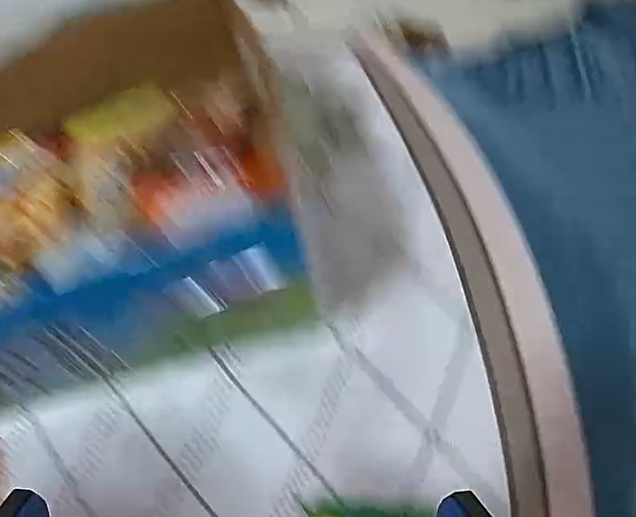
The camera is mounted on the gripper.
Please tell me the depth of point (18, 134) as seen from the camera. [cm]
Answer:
36.1
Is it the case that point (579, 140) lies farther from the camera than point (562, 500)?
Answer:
Yes
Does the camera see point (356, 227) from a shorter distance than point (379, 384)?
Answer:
No
